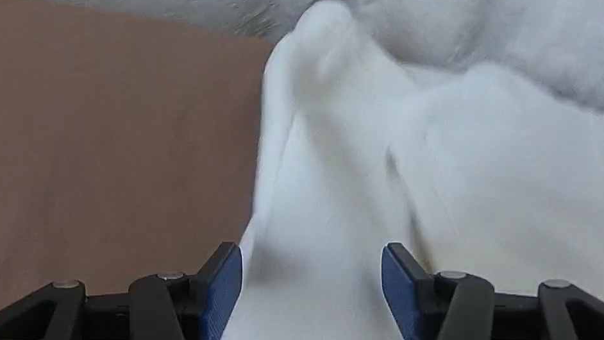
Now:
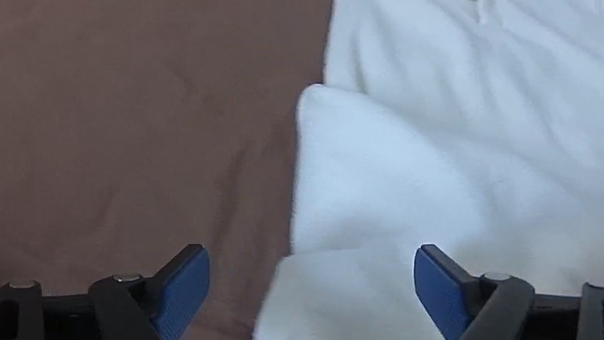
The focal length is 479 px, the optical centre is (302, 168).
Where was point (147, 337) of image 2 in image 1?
on the gripper
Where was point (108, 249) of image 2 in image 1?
out of view
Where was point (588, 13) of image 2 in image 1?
out of view
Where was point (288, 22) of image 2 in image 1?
out of view
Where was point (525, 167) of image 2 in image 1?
out of view
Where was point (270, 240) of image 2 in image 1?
out of view
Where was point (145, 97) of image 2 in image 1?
out of view
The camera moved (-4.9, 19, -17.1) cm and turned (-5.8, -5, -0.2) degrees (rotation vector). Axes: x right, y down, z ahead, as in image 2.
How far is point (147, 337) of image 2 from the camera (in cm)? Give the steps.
Same point in image 1: it moves with the camera, so can't triangulate
Depth by eye ≈ 7.6 cm
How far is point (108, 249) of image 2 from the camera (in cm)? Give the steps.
Same point in image 1: out of view, so can't triangulate
Depth by eye ≈ 21.0 cm
